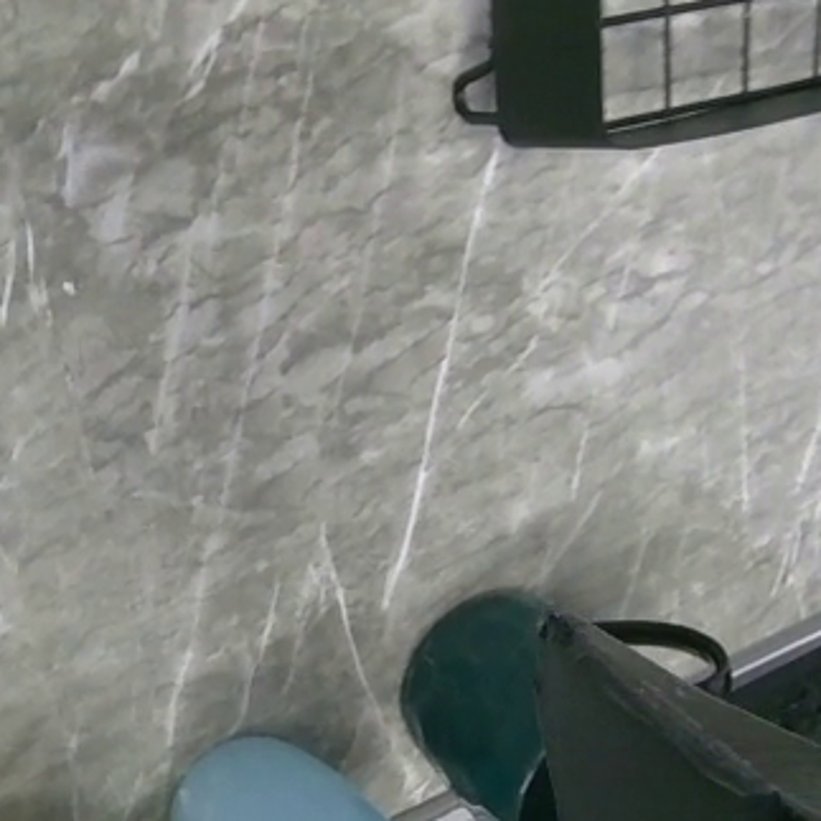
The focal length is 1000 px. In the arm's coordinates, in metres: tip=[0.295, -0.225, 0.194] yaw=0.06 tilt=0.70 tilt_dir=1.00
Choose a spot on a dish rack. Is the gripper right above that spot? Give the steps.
Dish rack: at (654, 19)
Going straight down, the gripper lands at: (19, 390)
Offset right in the picture ≈ 0.217 m
Offset up in the picture ≈ 0.114 m
Picture right, in the arm's axes = (cos(yaw), sin(yaw)) = (cos(0.06), sin(0.06)) = (0.998, 0.060)
Picture up, in the arm's axes = (-sin(yaw), cos(yaw)) = (-0.060, 0.998)
Move = offset right · picture right + offset up · picture up = 0.217 · (0.998, 0.060) + 0.114 · (-0.060, 0.998) = (0.210, 0.127) m
New position = tip + move = (0.295, -0.225) + (0.210, 0.127) = (0.505, -0.098) m
Distance to move = √(0.210² + 0.127²) = 0.245 m
Lined up (within 0.02 m)? 0.245 ≥ 0.02, so no
